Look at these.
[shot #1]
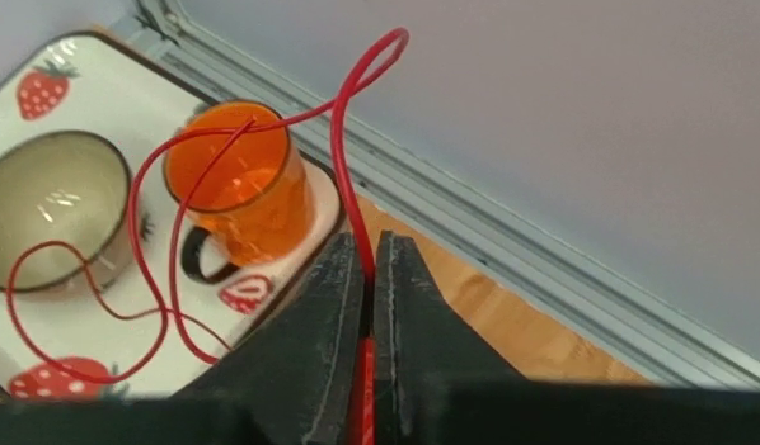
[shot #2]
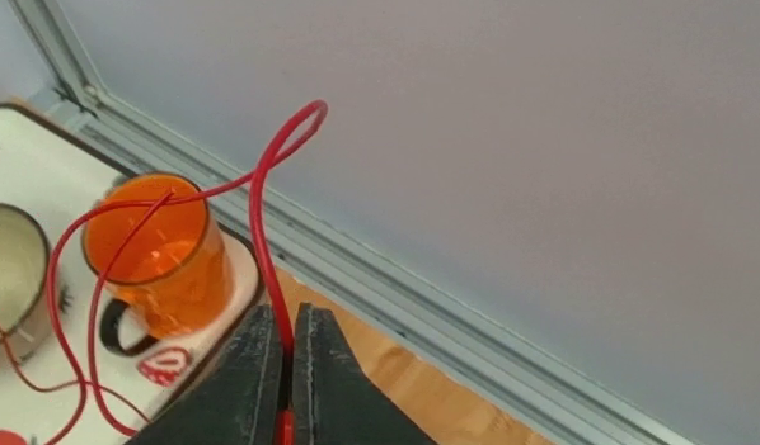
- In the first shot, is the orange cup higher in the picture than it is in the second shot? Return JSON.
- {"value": "yes"}
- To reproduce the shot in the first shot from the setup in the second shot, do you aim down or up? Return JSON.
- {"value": "down"}
